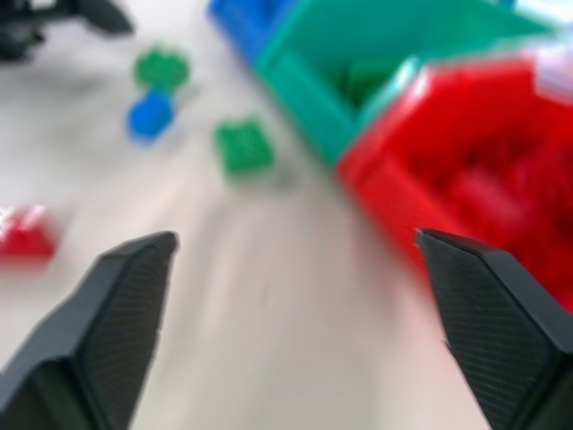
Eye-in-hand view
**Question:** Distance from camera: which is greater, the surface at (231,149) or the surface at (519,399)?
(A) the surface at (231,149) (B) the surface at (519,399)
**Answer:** (A)

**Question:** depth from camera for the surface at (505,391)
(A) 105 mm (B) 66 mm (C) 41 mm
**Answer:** (B)

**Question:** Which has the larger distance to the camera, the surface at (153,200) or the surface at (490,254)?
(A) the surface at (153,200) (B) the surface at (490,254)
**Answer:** (A)

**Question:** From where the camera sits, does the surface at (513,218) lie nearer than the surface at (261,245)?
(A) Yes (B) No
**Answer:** (A)

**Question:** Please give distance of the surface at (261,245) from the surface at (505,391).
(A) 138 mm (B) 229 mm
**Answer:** (A)

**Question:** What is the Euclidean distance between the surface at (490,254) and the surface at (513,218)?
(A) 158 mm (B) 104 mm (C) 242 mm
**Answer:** (B)

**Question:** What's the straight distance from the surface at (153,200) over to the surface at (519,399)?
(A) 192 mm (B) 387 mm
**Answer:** (A)

